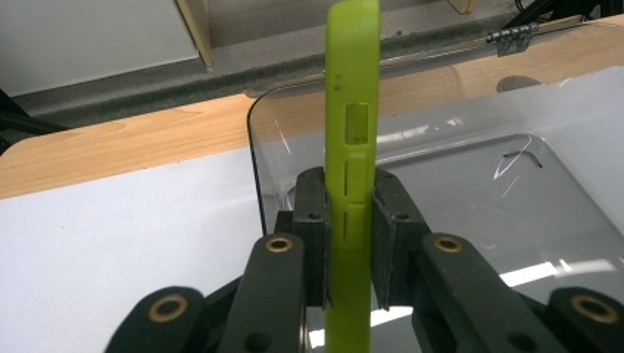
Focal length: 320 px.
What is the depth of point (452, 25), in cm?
147.2
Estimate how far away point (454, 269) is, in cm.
6.4
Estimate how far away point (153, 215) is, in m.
0.257
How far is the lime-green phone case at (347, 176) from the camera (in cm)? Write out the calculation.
Real span: about 1.4 cm
Opposite edges: (325, 176), (374, 176)
Span in pixels = 374 - 325 = 49 px
Depth = focal length * real span / span in pixels = 320 * 1.4 / 49 = 9.1 cm
